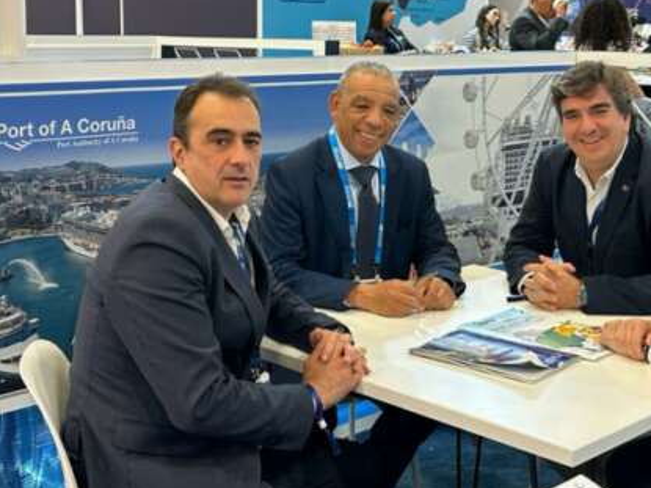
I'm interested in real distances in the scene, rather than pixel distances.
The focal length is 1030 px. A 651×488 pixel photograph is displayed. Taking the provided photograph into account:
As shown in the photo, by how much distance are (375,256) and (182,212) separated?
1.05 meters

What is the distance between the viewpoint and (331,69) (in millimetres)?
3305

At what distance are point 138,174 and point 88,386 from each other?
1.16m

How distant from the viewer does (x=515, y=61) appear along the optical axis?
3879mm

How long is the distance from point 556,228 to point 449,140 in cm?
105

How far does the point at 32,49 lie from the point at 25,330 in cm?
241

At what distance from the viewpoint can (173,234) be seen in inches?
70.8

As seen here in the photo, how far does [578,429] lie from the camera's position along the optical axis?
1741 mm

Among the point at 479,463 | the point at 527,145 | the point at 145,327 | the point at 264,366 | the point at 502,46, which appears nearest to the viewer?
the point at 145,327

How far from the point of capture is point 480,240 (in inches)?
159

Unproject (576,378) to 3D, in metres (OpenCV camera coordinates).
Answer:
(0.48, 0.26, 2.00)

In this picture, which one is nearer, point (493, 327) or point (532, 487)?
point (493, 327)

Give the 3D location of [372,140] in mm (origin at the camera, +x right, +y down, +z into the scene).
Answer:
(123, -270, 2666)

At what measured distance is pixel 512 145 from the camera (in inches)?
158

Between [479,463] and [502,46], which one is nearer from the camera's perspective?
[479,463]

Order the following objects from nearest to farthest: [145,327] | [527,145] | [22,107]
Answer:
[145,327], [22,107], [527,145]

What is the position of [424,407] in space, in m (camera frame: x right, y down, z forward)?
(0.18, 0.29, 1.88)

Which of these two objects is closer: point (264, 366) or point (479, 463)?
point (264, 366)

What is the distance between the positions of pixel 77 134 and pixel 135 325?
113cm

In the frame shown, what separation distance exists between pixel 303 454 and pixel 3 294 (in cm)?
97

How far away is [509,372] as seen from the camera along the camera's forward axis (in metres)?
1.99

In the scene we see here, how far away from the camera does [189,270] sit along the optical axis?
71.3 inches

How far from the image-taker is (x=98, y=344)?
6.09 ft
